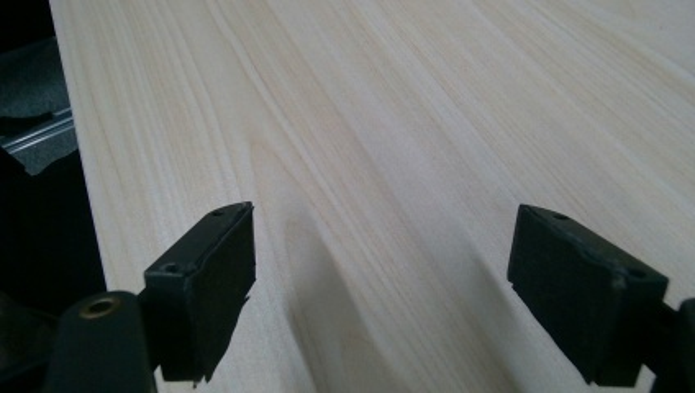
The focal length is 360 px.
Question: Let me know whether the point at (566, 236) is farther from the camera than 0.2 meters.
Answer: No

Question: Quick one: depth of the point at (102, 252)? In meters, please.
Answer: 0.133

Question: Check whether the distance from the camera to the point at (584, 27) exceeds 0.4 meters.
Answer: No

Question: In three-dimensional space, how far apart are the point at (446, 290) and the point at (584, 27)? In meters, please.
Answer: 0.130

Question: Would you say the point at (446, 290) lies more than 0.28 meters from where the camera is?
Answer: No

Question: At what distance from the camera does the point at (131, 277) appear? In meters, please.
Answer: 0.128

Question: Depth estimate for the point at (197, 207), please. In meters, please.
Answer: 0.137

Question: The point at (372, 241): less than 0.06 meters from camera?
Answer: No

